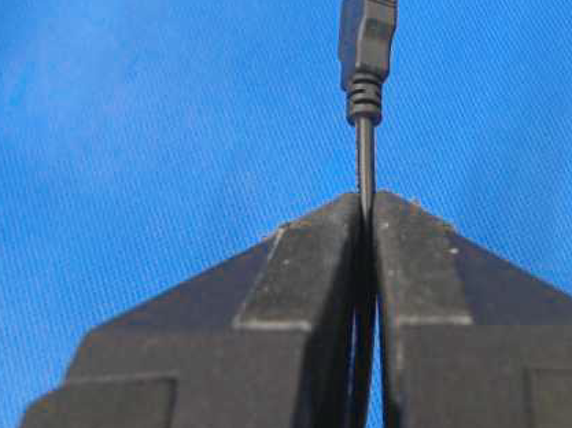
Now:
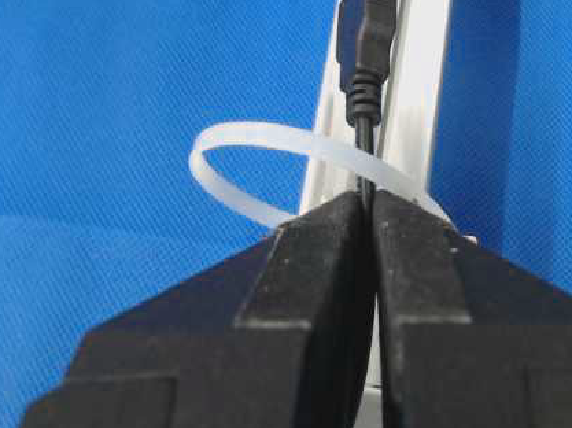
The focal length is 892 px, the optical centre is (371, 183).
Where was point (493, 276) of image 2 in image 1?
on the gripper
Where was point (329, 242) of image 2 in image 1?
on the gripper
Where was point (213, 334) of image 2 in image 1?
on the gripper
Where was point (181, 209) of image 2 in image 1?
out of view
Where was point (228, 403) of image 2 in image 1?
on the gripper
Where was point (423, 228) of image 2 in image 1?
on the gripper
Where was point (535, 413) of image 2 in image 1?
on the gripper
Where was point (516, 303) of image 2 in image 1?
on the gripper
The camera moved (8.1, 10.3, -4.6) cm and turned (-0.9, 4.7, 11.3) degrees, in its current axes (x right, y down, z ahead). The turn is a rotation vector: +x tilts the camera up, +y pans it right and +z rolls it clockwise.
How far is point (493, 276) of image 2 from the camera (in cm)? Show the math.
Match in image 1: it moves with the camera, so can't triangulate
Depth ≈ 9.9 cm
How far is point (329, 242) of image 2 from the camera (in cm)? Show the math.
Match in image 1: it moves with the camera, so can't triangulate
Depth ≈ 11.8 cm
